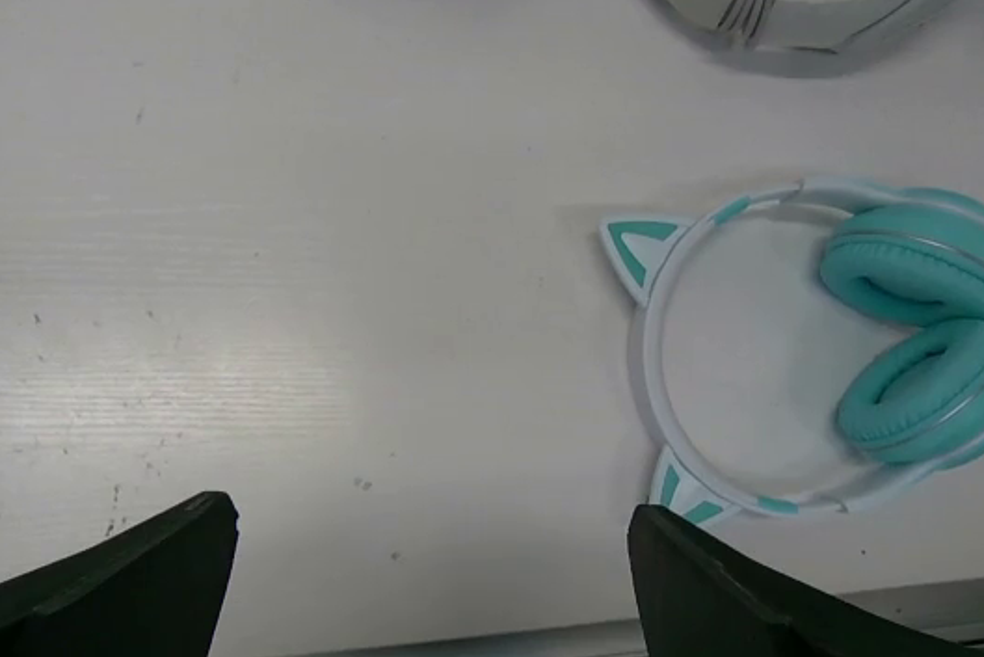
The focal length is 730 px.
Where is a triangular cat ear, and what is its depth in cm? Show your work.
Pixel: (640, 239)
Endpoints: (602, 225), (665, 261)
Span in the image = sqrt((665 - 602)**2 + (261 - 225)**2) = 73 px
Real span ~ 3.8 cm
Depth = focal length * real span / span in the image = 730 * 3.8 / 73 = 38.0 cm
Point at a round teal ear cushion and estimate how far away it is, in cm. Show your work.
Pixel: (960, 367)
Endpoints: (928, 328), (928, 460)
Span in the image = 460 - 328 = 132 px
Real span ~ 7.0 cm
Depth = focal length * real span / span in the image = 730 * 7.0 / 132 = 38.7 cm
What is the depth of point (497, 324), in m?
0.386
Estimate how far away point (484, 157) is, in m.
0.387
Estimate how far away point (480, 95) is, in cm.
38.8
